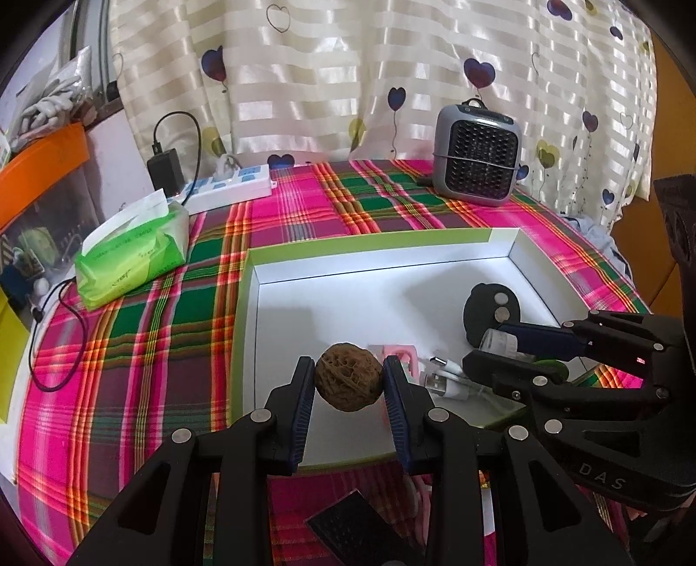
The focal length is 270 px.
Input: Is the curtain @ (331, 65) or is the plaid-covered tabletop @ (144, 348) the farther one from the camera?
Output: The curtain is more distant.
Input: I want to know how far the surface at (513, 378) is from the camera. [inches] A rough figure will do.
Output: Maybe 4 inches.
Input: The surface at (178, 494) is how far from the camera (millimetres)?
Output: It's 41 millimetres away.
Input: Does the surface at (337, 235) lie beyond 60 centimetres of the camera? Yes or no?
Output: No
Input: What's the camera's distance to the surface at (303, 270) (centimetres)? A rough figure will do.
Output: Estimated at 20 centimetres.
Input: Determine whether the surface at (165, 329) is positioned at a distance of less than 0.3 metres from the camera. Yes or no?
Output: Yes
